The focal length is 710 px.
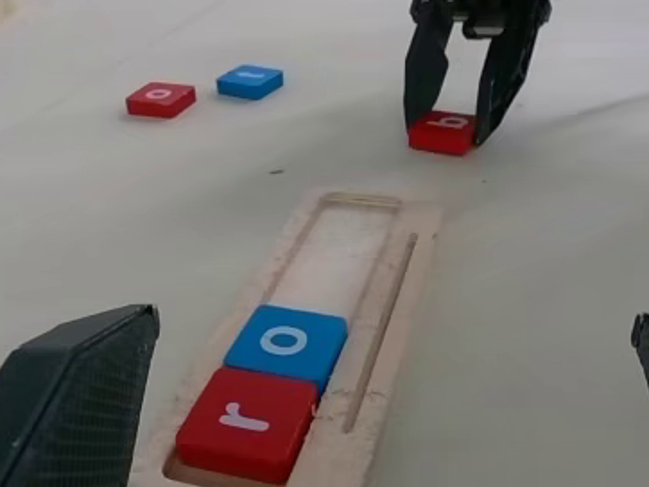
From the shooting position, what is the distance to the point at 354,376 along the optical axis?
21.0cm

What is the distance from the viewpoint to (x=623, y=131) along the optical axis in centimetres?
37.3

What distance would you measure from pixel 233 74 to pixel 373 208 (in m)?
0.18

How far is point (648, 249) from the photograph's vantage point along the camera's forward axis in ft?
0.90

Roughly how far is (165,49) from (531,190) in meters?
0.32

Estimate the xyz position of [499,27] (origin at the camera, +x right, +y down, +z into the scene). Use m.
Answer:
(0.086, -0.105, 0.349)

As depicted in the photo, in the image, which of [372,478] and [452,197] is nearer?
[372,478]

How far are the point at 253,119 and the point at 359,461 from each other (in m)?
0.26

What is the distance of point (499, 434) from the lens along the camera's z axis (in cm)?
19.2

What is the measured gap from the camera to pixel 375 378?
0.21 meters

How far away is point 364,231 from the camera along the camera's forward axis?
11.41 inches

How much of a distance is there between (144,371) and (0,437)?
34 millimetres

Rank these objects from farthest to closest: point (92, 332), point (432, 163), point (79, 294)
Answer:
point (432, 163) → point (79, 294) → point (92, 332)

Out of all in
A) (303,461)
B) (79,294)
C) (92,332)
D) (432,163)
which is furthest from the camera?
(432,163)

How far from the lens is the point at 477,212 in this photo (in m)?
0.30

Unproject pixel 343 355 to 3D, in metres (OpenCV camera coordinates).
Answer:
(0.006, 0.035, 0.219)

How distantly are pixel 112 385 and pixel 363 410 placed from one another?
123 mm

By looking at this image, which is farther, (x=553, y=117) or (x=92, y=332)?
(x=553, y=117)

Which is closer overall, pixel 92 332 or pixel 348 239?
pixel 92 332

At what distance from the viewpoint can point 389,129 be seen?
0.38 metres

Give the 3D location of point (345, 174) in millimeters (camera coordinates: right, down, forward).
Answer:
(10, -32, 338)

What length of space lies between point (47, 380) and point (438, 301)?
0.19 metres

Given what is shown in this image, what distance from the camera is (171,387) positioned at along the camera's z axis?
21.4 cm
